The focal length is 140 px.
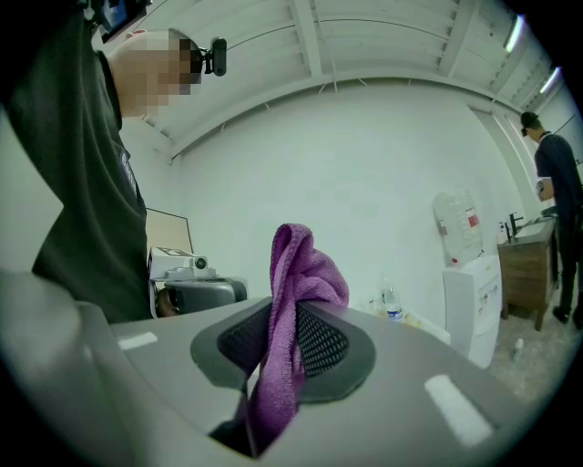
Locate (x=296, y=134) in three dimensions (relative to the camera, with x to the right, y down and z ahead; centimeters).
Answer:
(6.1, -83.3, 105.4)

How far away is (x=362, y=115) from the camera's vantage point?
92.0 centimetres

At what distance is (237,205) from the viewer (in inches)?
43.07

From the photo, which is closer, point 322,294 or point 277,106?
point 322,294

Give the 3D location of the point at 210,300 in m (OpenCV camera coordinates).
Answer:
(-0.070, 0.062, 0.105)

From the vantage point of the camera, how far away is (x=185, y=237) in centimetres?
113.1

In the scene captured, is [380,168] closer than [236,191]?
Yes

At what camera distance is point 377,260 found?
762 mm

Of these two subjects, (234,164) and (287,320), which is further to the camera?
(234,164)

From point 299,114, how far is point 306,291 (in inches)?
59.87

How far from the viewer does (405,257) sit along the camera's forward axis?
71.0 cm

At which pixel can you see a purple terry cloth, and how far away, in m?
(305,273), 0.102 m

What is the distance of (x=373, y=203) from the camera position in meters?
0.82

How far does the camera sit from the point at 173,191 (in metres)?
1.32

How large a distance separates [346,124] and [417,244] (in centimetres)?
107.6

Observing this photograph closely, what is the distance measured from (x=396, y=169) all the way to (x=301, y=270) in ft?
3.73

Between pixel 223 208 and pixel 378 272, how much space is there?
1.27 m

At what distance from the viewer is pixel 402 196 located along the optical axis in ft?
2.52
